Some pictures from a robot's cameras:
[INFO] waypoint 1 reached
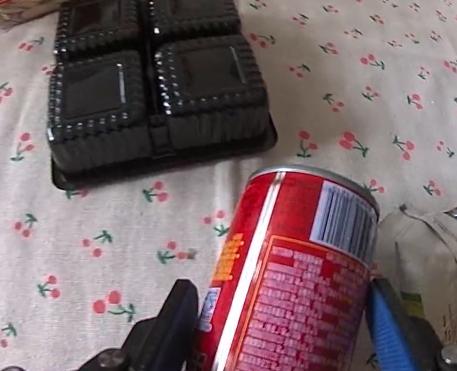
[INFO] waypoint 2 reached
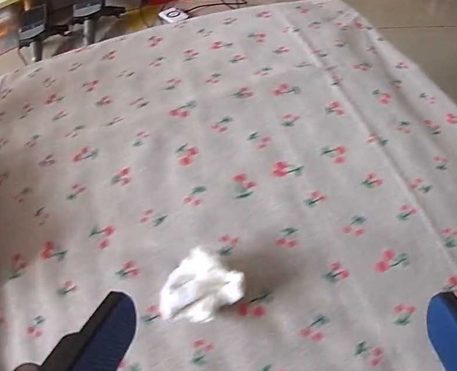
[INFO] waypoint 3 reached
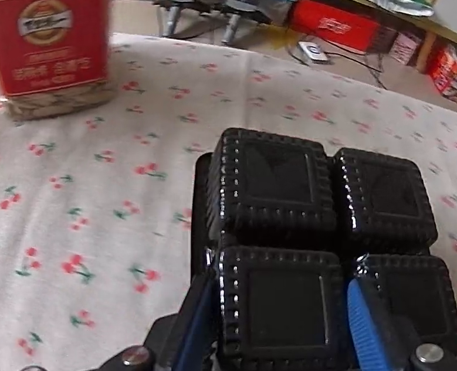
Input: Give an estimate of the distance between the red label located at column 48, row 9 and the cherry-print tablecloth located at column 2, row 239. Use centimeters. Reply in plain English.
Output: It's about 13.3 centimeters.
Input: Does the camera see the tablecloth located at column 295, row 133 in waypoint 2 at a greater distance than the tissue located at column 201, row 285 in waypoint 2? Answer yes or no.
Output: Yes
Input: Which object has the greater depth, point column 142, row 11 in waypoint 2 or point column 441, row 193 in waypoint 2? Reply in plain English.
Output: That would be point column 142, row 11 in waypoint 2.
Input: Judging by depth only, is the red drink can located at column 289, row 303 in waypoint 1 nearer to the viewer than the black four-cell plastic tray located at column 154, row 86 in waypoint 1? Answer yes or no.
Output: Yes
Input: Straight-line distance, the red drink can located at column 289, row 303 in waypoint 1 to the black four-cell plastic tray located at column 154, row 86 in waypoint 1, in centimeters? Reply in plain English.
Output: Just about 11.2 centimeters.
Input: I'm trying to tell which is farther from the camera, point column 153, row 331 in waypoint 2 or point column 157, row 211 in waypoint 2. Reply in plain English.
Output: Point column 157, row 211 in waypoint 2 is the more distant one.
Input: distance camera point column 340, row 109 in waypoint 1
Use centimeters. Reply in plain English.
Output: Roughly 20.4 centimeters.
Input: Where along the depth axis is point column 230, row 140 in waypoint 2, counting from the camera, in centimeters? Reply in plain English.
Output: Depth: 24.2 centimeters.
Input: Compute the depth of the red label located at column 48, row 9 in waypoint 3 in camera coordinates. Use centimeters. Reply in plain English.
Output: The red label located at column 48, row 9 in waypoint 3 sits about 17.5 centimeters away.
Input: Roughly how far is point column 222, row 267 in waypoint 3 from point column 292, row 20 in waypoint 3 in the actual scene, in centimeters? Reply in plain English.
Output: Estimated: 110.5 centimeters.
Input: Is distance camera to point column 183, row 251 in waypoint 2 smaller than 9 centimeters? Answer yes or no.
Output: No
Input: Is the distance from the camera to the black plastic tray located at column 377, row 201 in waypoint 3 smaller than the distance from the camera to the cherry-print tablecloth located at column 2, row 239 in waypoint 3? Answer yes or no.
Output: Yes
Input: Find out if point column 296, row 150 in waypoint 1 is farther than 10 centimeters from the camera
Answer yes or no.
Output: Yes
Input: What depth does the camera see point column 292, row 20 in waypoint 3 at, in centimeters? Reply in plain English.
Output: Approximately 104.9 centimeters.
